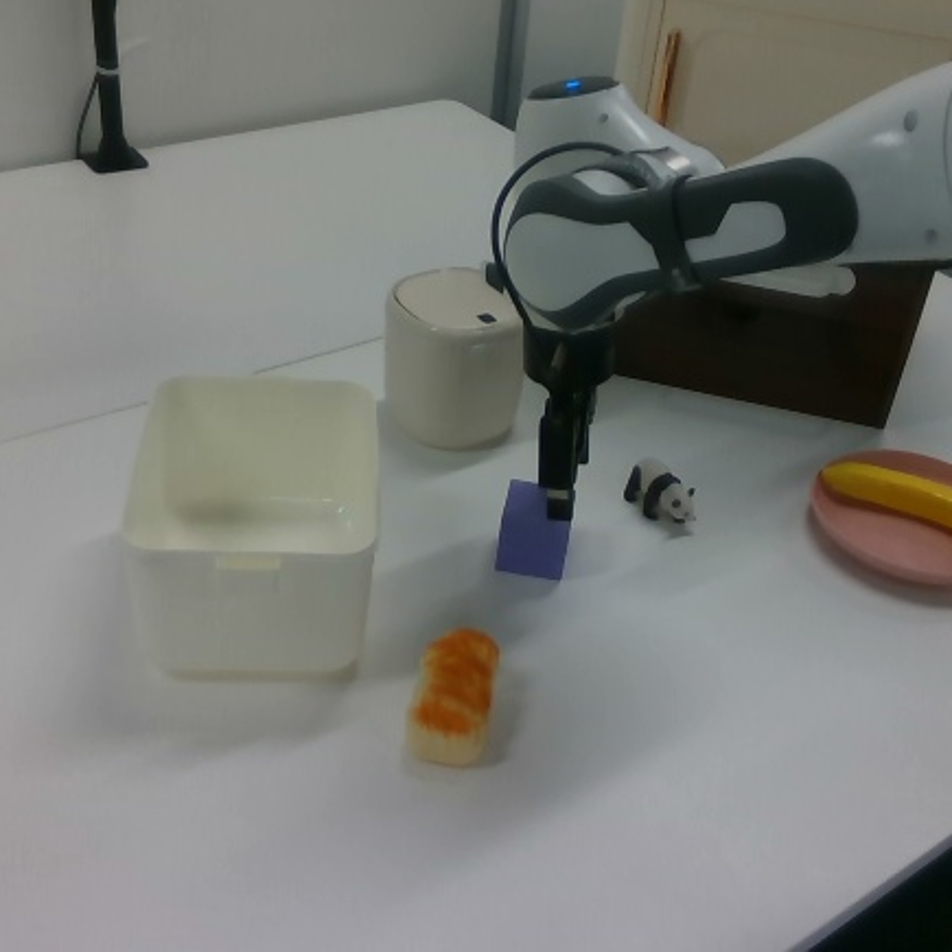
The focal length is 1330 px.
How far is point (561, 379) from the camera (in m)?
1.04
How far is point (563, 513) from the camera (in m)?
1.08
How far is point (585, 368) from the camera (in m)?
1.04
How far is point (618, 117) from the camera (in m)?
0.93
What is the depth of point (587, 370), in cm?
104.0
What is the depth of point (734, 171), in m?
0.78
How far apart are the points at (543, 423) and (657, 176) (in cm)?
22.9
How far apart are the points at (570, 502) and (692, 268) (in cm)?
32.8
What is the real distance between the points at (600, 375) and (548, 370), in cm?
4.2
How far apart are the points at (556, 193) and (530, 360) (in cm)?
21.8
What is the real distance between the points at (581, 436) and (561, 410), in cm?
3.1
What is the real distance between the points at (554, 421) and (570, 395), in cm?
2.9
